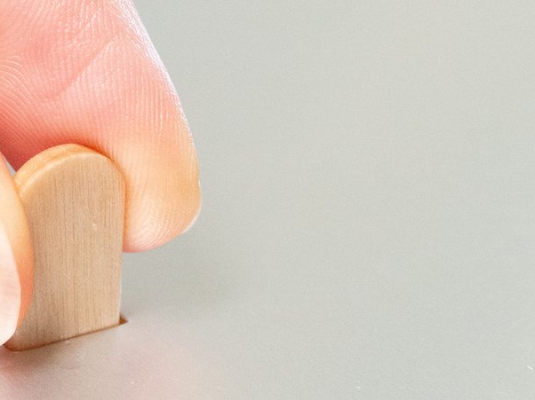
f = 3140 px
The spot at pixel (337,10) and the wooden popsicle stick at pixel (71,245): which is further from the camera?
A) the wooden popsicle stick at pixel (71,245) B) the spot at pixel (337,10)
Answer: B
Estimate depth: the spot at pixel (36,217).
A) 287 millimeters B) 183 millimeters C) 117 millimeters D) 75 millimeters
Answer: A
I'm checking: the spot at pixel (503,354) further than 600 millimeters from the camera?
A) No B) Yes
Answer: A
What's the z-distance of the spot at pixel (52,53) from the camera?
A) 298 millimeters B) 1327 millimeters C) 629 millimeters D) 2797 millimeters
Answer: A
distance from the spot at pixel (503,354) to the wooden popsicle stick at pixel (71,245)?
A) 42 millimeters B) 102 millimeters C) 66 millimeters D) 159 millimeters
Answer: A
